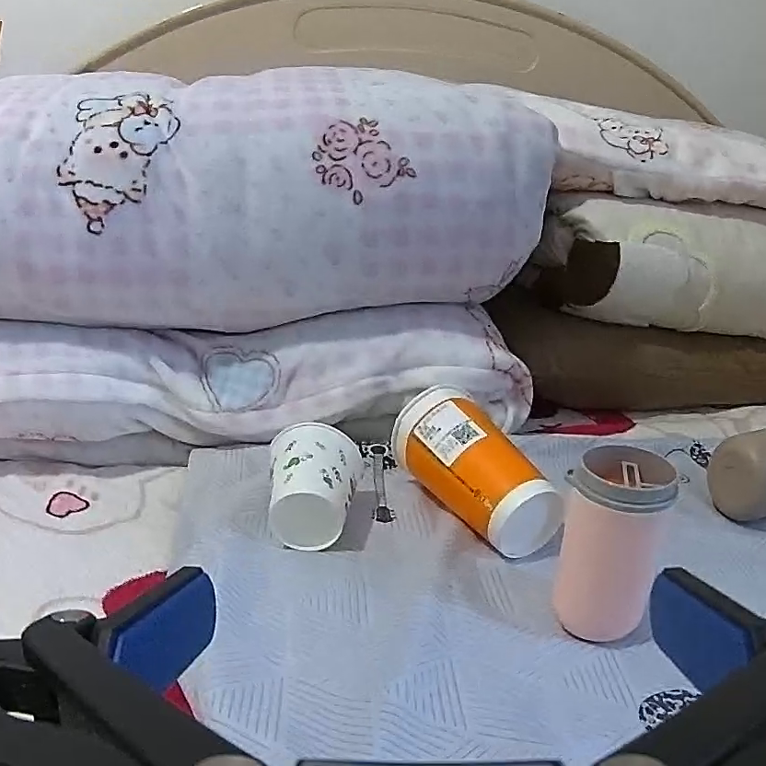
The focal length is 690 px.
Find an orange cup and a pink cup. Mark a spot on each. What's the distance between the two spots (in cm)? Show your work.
Orange cup: at (450, 446), depth ~ 51.0 cm
Pink cup: at (624, 487), depth ~ 35.8 cm
Gap in the image plane ~ 9.0 cm
Depth gap = 51.0 - 35.8 = 15.2 cm
Straight-line distance = sqrt(gap in the image plane**2 + depth gap**2) = sqrt(9.0**2 + 15.2**2) = 17.7 cm
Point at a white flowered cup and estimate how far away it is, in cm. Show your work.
Pixel: (312, 458)
Opposite edges: (272, 486), (356, 487)
Apparent size = sqrt((356 - 272)**2 + (487 - 486)**2) = 84 px
Real size ~ 6.1 cm
Distance from the camera = focal length * real size / apparent size = 690 * 6.1 / 84 = 50.1 cm
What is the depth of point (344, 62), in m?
0.98
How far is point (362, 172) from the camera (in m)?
0.54
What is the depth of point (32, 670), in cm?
8.3
